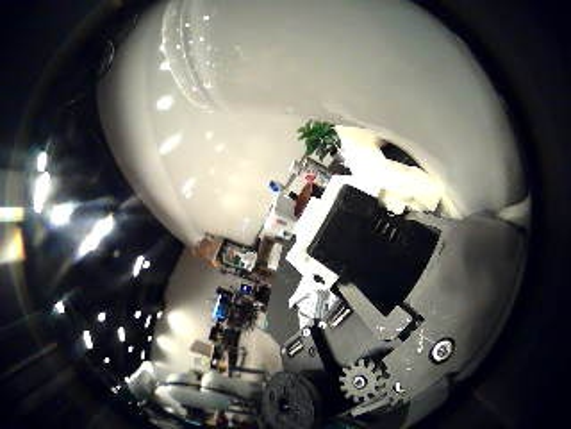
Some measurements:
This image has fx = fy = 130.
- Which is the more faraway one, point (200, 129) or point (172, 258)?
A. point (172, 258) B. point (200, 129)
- A
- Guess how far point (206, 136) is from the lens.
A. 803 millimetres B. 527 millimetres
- A
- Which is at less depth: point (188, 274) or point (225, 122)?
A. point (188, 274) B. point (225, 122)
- B
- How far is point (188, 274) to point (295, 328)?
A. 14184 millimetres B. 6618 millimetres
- B
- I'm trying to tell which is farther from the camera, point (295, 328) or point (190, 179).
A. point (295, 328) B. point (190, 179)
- B
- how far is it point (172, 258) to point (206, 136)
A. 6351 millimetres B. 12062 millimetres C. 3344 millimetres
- A
